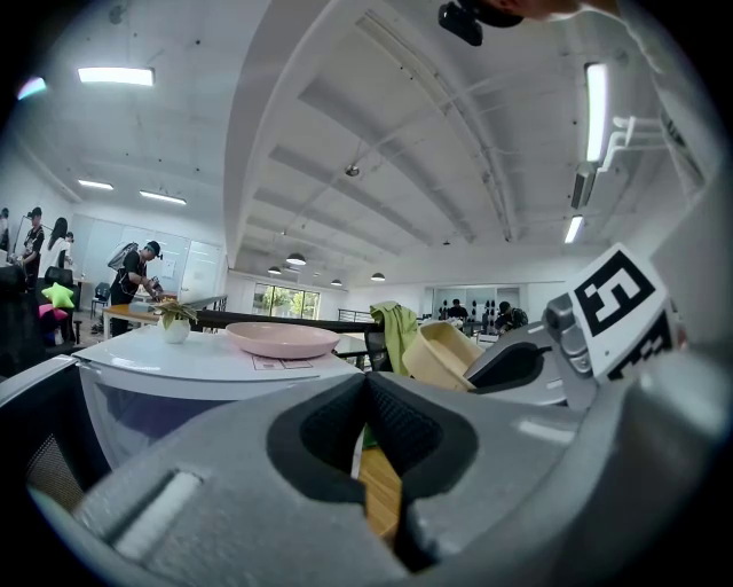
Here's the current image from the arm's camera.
Prompt: Given the point at (478, 196) and the point at (443, 260), return the one closer to the camera.
Options: the point at (443, 260) | the point at (478, 196)
Response: the point at (478, 196)

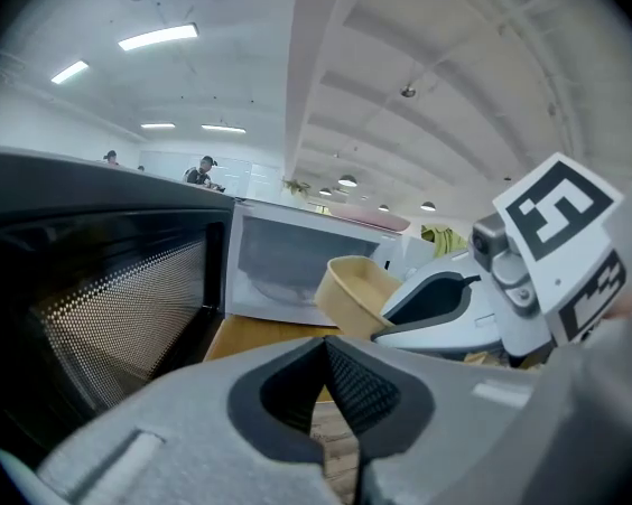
Prompt: Given the point at (350, 263) and the point at (310, 111), return the one closer to the camera.
Options: the point at (310, 111) | the point at (350, 263)
Response: the point at (350, 263)

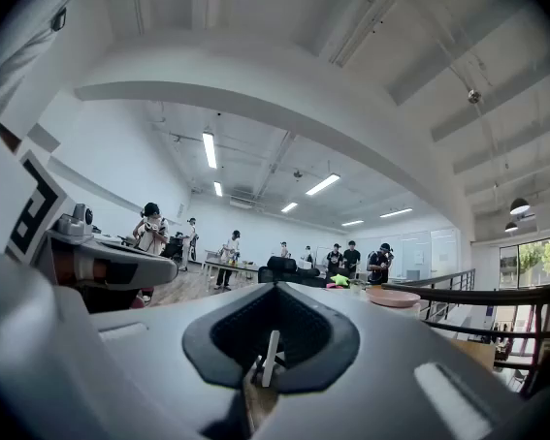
Prompt: Given the point at (189, 275) and the point at (211, 155), return the one closer to the camera.
Options: the point at (189, 275) | the point at (211, 155)
Response: the point at (211, 155)

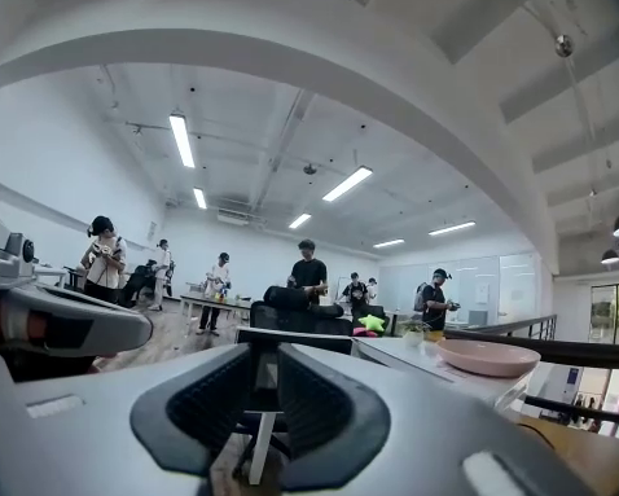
Prompt: Given the point at (205, 137) and the point at (303, 222), return the one closer to the camera.
Options: the point at (303, 222) | the point at (205, 137)
Response: the point at (205, 137)

